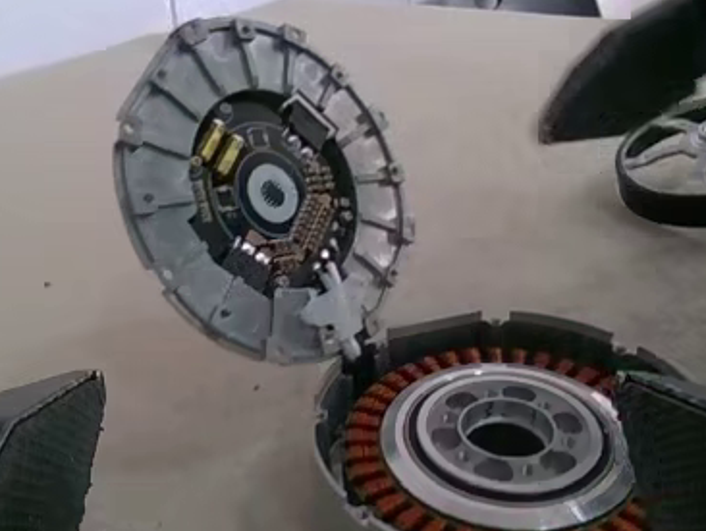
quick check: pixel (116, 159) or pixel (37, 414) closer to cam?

Pixel (37, 414)

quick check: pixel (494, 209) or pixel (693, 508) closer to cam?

Pixel (693, 508)

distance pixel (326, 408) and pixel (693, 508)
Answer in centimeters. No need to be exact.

11 centimeters

